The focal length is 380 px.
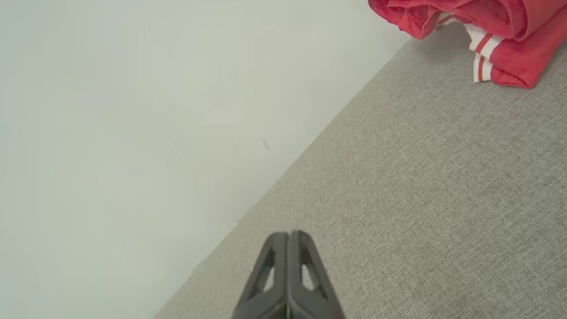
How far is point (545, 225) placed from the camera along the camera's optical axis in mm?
165

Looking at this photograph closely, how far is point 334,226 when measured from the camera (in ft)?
1.038

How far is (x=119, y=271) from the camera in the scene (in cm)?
70.1

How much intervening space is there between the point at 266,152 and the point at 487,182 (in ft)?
1.476

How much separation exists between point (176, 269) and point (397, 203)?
55.6cm

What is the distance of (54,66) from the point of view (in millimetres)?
580

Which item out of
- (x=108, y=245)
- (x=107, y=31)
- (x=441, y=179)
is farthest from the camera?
(x=108, y=245)

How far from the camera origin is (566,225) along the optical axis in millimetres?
157

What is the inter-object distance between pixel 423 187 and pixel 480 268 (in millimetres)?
84

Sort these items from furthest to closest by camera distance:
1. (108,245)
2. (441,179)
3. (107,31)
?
1. (108,245)
2. (107,31)
3. (441,179)

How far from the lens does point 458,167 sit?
0.237 m

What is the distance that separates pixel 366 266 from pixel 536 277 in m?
0.110

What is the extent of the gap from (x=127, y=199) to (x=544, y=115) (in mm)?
614

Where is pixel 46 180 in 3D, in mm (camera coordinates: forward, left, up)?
(636, 391, -35)

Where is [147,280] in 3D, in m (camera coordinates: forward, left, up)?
(0.711, 0.266, -0.233)

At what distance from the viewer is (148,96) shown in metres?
0.598

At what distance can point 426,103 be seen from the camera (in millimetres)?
328

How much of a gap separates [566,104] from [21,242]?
805 millimetres

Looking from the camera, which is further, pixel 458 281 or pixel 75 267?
pixel 75 267

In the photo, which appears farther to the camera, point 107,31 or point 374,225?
point 107,31

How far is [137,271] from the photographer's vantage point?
2.309ft

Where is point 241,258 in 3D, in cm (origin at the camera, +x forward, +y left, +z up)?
(43.4, 5.1, -11.6)

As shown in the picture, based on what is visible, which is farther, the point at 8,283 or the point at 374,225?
the point at 8,283
